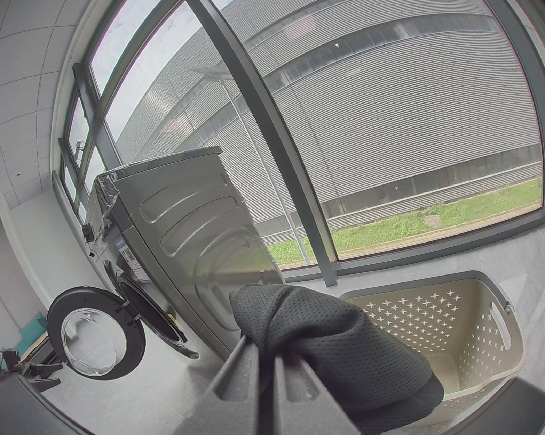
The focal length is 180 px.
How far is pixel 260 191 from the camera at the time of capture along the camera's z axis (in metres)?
1.037

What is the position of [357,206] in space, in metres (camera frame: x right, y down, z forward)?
(0.442, -0.061, 0.901)

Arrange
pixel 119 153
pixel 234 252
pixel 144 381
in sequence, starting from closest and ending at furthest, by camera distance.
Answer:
1. pixel 234 252
2. pixel 144 381
3. pixel 119 153

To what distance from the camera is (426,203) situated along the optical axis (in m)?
0.757

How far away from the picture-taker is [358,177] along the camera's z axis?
843 mm

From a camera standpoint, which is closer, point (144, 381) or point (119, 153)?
point (144, 381)

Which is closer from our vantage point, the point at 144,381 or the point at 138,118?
the point at 144,381

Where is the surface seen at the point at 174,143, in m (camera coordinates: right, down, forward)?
(-0.659, -0.522, 1.103)

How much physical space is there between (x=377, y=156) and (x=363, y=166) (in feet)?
0.266

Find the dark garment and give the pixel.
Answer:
(331,346)

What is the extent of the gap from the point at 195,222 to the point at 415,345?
74.0 cm

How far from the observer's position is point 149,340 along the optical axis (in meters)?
1.030

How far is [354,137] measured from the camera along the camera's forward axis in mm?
777

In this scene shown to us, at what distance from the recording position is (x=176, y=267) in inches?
13.71

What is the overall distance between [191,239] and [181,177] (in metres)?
0.162

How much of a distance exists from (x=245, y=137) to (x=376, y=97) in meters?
0.663

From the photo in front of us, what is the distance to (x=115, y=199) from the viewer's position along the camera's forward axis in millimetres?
272

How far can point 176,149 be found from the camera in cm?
111.5
